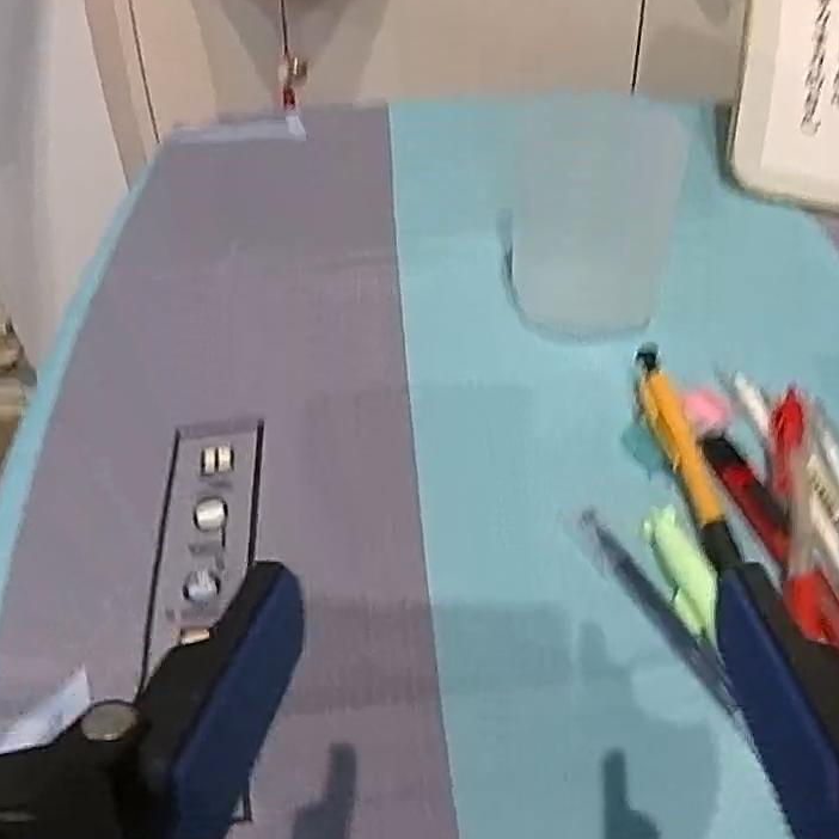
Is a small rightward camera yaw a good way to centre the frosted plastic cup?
Yes
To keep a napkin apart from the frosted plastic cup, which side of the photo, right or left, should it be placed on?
Left
